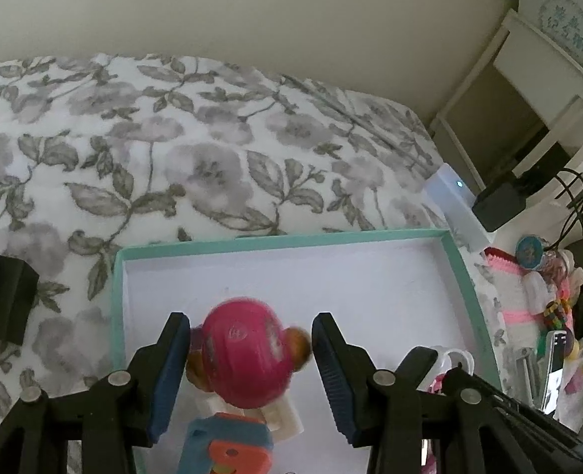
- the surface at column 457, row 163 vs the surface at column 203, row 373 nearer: The surface at column 203, row 373
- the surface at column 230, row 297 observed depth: 197 millimeters
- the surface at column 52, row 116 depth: 215 millimeters
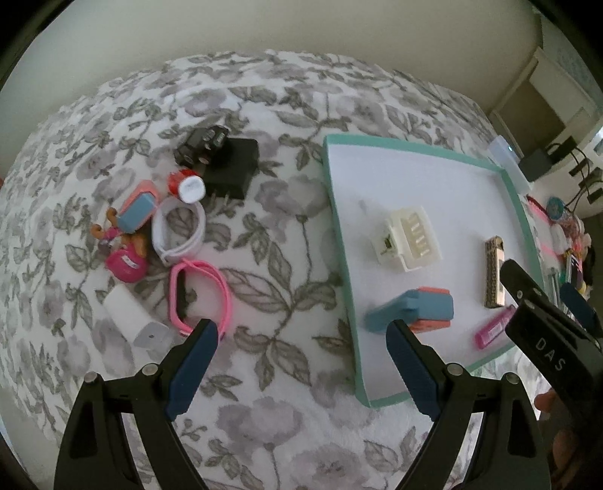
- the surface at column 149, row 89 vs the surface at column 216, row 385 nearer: The surface at column 216, row 385
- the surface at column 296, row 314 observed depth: 177 millimeters
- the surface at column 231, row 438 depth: 141 millimeters
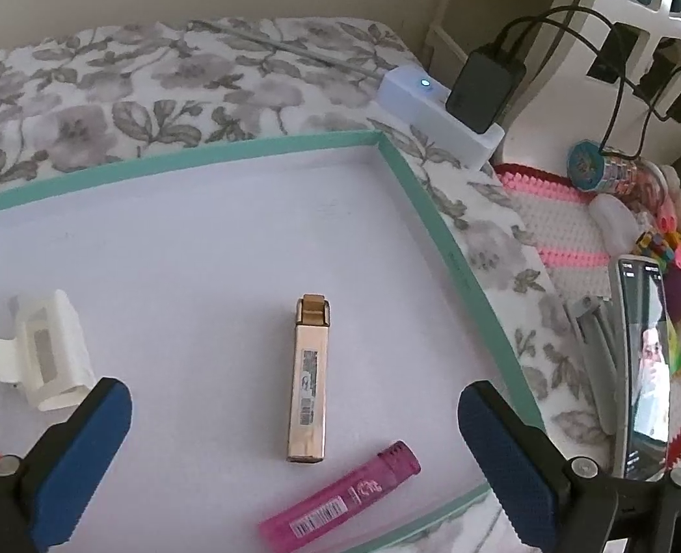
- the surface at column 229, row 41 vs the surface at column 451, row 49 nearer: The surface at column 229, row 41
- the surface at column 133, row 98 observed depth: 279 millimeters
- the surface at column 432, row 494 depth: 184 millimeters
